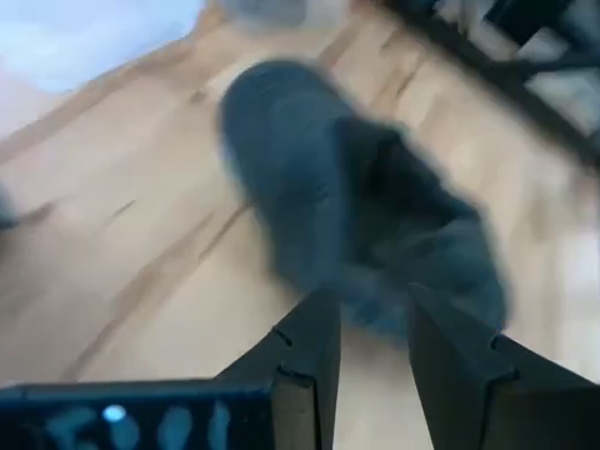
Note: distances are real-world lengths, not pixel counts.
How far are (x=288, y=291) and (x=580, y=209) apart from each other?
43.6 cm

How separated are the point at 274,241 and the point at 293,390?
22.9 centimetres

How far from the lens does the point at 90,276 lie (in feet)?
0.77

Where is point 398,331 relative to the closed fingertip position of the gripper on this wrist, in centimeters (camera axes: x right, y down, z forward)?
(3.7, 4.3, 12.6)

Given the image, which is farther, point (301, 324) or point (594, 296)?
point (594, 296)

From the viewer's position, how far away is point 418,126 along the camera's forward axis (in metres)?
0.44

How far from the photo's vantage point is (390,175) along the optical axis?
0.31 m

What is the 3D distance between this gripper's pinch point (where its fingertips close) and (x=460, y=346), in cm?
4.0

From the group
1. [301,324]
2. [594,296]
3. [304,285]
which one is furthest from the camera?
[594,296]

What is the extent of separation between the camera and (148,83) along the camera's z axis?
0.32 meters

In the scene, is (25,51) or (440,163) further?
(440,163)

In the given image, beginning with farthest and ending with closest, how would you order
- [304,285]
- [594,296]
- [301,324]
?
[594,296] > [304,285] > [301,324]

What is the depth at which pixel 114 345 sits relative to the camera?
0.22m

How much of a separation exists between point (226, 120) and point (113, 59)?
9.6 cm

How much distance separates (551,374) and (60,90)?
1.060 ft

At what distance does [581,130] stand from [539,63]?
127mm

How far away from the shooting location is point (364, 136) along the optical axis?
0.946 ft

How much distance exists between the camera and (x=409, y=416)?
0.26 meters

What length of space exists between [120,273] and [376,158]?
0.615ft

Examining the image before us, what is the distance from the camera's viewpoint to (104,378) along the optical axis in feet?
0.70

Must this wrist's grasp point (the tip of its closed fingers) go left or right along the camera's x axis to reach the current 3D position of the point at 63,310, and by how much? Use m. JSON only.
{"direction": "left", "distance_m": 0.143}

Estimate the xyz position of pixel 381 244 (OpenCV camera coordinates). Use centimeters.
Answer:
(6.1, 1.4, 29.4)

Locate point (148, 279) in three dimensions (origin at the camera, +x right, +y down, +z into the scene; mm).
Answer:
(-88, 32, 247)

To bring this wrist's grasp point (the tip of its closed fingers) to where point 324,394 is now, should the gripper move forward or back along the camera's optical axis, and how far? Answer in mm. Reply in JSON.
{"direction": "back", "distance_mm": 44}

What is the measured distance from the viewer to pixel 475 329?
0.243ft

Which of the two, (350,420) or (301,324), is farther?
(350,420)

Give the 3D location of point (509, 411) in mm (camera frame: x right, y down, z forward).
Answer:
(29, 26, 53)
